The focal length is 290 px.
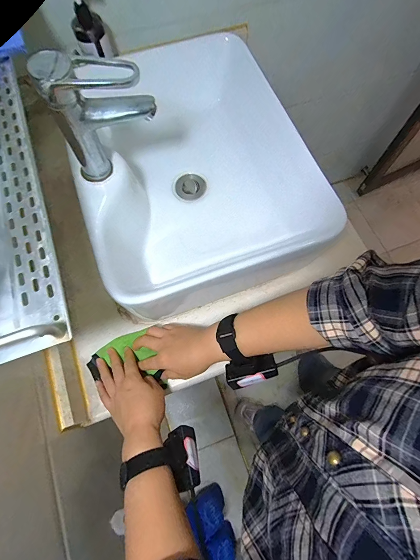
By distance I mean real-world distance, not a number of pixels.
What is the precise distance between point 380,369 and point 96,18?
0.725 m

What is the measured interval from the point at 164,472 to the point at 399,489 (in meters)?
0.251

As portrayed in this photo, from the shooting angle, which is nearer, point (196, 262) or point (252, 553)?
point (252, 553)

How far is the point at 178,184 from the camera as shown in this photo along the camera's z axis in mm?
580

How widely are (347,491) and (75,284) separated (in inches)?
20.11

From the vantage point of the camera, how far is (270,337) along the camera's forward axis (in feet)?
1.139

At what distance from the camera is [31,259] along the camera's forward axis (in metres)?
0.277

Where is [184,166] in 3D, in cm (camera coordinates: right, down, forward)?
(-5.2, -23.2, 59.6)

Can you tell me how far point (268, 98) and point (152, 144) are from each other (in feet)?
0.798

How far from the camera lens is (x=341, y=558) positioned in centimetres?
16.2

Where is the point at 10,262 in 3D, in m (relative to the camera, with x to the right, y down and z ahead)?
(-0.186, -0.016, 0.271)

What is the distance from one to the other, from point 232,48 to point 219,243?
372 mm

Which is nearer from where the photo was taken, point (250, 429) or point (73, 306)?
point (73, 306)

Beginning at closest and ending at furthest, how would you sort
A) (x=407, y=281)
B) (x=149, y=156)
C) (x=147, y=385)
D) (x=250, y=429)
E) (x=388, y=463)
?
(x=388, y=463)
(x=407, y=281)
(x=147, y=385)
(x=149, y=156)
(x=250, y=429)

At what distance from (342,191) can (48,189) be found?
1.335 metres

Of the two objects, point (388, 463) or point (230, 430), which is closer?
point (388, 463)

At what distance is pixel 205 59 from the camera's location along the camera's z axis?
1.863 feet

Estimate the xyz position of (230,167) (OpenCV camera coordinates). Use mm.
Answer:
(40, -217, 561)

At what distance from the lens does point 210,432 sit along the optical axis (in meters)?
1.090

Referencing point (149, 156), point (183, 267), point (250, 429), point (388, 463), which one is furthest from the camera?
point (250, 429)

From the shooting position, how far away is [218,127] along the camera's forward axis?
584 mm

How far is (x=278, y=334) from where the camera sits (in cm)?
34.3

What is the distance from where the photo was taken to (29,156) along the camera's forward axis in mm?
320
